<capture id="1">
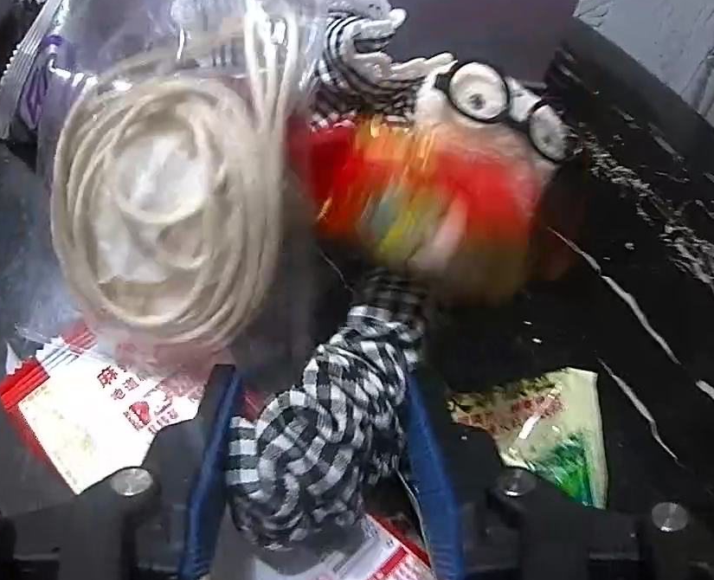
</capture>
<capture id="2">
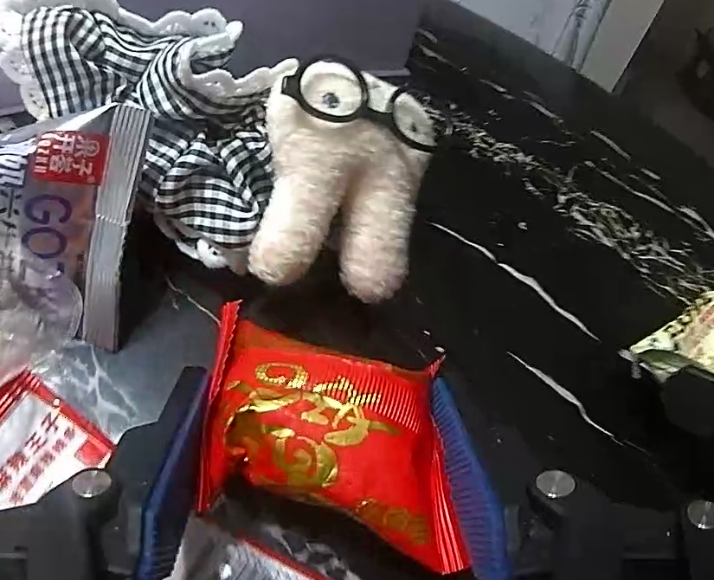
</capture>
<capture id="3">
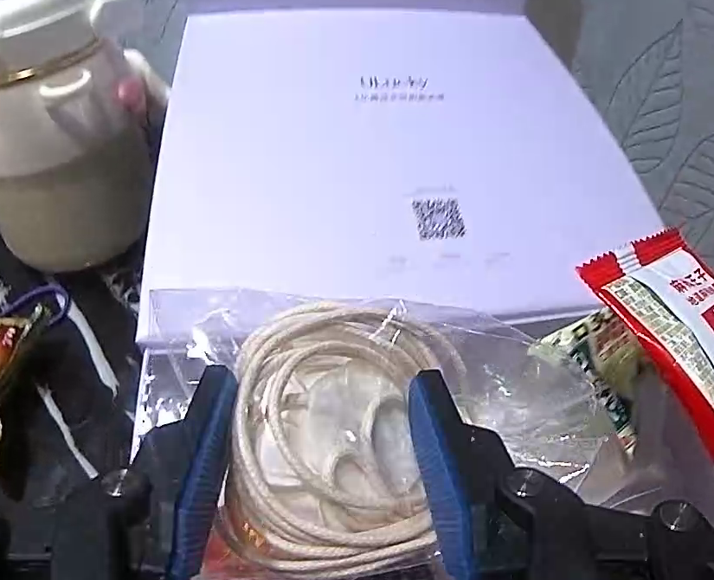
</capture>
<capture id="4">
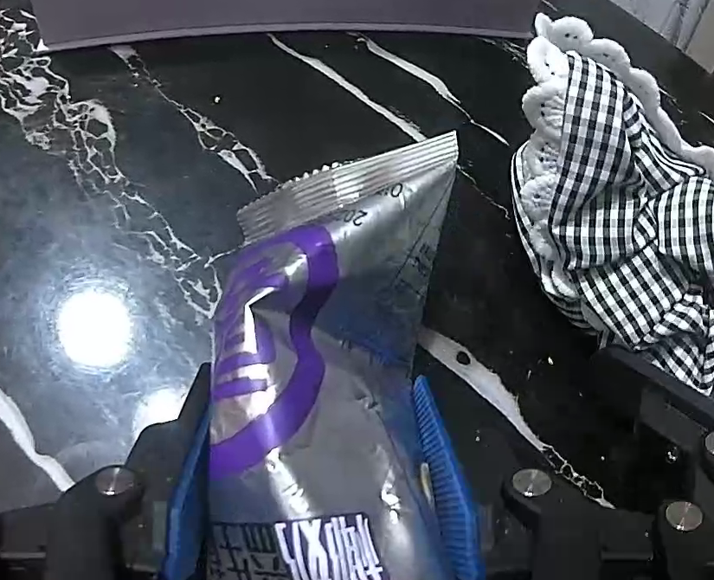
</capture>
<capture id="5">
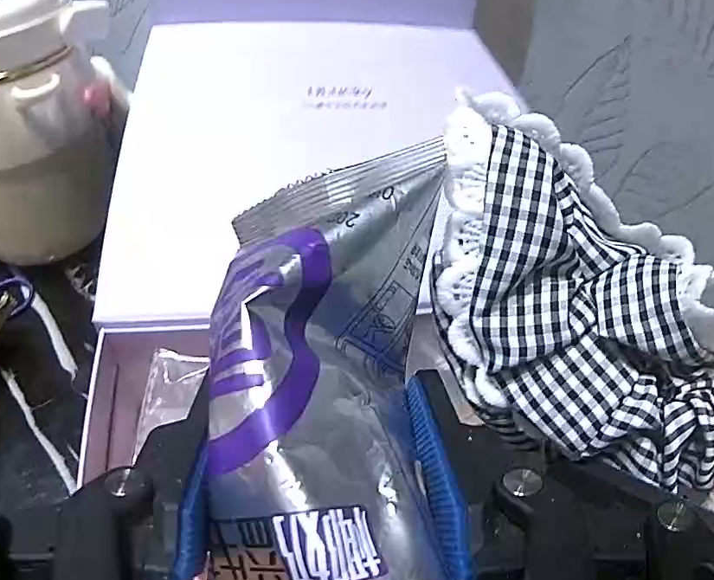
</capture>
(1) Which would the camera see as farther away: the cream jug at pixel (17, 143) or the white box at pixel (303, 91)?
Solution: the white box
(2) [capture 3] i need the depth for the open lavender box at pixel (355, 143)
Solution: approx. 22.3 centimeters
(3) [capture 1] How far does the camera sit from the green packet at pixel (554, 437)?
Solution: approx. 13.3 centimeters
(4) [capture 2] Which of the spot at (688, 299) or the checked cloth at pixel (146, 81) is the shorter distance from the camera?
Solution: the checked cloth at pixel (146, 81)
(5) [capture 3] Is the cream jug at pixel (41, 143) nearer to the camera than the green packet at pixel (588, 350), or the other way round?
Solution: the green packet
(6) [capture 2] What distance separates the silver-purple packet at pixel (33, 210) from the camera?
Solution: approx. 11.6 centimeters
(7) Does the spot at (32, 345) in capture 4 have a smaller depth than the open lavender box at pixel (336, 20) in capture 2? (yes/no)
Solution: yes
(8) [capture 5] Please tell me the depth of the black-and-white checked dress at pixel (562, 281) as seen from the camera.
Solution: approx. 11.4 centimeters
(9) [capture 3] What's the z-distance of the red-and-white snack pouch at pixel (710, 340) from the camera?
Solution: approx. 12.6 centimeters
